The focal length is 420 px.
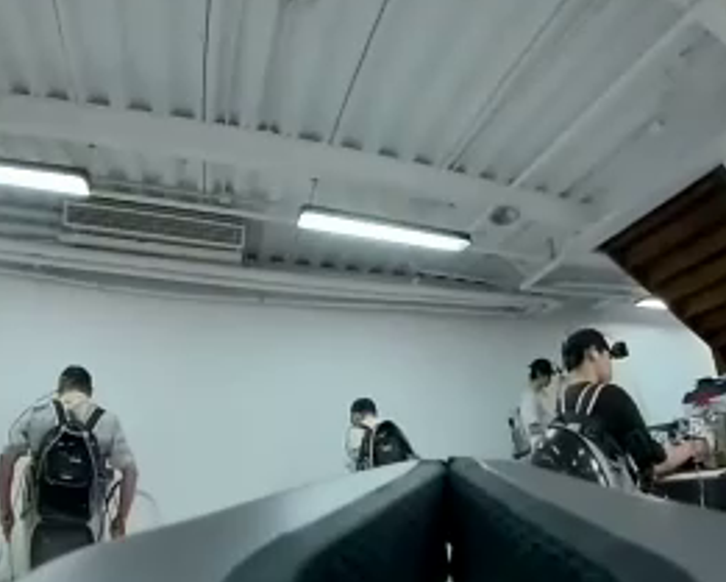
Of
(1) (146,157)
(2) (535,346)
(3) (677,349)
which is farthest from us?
(3) (677,349)

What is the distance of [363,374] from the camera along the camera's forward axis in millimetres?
3650

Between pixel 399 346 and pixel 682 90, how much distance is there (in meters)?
3.02

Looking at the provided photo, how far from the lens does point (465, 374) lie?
391.5 centimetres

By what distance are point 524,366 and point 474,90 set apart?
10.007 feet

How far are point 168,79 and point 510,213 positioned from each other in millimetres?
2047

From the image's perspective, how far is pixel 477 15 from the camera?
1575mm

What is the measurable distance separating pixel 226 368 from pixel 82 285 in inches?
53.20

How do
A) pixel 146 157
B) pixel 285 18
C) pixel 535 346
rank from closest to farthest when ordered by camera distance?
pixel 285 18
pixel 146 157
pixel 535 346

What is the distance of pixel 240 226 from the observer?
2.90 m

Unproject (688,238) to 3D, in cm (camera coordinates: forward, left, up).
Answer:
(277.9, -265.4, 41.0)

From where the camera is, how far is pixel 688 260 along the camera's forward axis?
2821 millimetres

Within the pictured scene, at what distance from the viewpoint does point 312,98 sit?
208.5cm

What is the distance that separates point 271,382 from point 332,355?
1.844 feet

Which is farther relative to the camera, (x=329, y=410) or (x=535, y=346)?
(x=535, y=346)

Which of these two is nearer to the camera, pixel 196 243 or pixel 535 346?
pixel 196 243

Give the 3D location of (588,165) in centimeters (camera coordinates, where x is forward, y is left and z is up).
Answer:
(251.7, -152.6, 86.2)

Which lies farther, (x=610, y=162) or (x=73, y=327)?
(x=73, y=327)

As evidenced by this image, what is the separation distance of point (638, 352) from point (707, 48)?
13.696 feet

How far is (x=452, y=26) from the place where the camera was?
5.405 feet

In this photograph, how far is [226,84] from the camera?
2.00 m

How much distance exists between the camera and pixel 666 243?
2.90m

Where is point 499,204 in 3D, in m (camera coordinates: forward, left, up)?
(2.676, -0.908, 0.584)
